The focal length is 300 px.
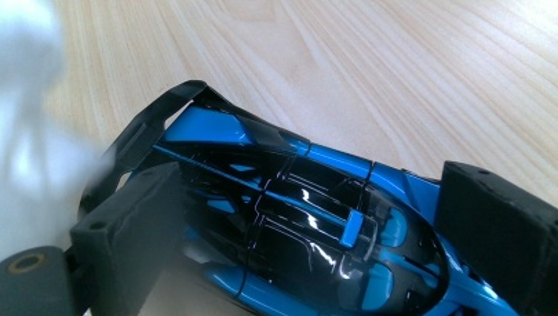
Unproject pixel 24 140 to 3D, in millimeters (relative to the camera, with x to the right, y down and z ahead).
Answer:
(-132, -9, 156)

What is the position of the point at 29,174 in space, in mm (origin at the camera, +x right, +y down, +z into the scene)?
(-120, 8, 145)

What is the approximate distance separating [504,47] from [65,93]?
0.253 metres

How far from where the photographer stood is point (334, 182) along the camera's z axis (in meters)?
0.097

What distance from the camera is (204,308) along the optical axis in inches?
4.31

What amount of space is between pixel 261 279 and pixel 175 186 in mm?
38

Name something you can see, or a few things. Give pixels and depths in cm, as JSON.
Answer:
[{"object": "blue toy car", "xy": [295, 229], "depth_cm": 8.8}]

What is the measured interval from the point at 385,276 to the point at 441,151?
0.076m

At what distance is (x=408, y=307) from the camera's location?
0.085m

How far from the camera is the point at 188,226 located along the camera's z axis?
0.311ft

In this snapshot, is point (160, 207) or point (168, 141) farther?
point (168, 141)

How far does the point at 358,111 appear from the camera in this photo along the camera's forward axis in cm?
15.2

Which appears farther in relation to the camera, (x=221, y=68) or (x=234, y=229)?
(x=221, y=68)

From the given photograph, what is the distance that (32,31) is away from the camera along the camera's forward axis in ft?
0.671

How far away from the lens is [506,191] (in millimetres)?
68

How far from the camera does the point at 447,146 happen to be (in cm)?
13.8

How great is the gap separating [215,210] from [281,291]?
32 mm

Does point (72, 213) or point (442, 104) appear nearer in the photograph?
point (72, 213)
